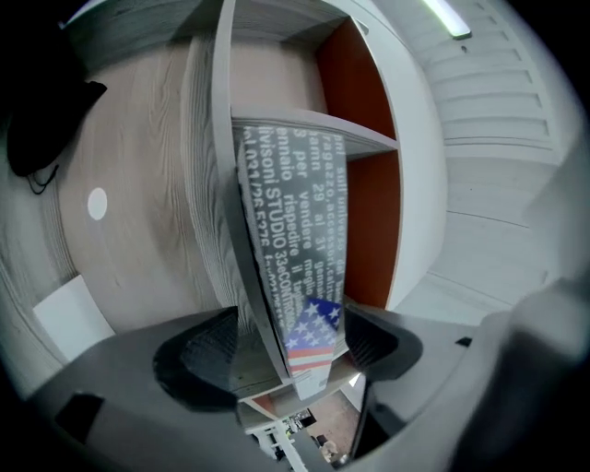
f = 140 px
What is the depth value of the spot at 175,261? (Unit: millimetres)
From where the picture was taken, the spot at 175,261 is about 174mm away.

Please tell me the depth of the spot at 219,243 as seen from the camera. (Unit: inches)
The depth of the spot at 219,243 is 7.6in.

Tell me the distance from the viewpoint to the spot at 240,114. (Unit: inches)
The camera sees the spot at 240,114 at a depth of 2.7in.

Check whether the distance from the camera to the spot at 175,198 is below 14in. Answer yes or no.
yes

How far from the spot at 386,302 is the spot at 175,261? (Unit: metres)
The direct distance between the spot at 175,261 and the spot at 386,302 works out to 0.371m.

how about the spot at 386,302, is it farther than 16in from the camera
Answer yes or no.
no

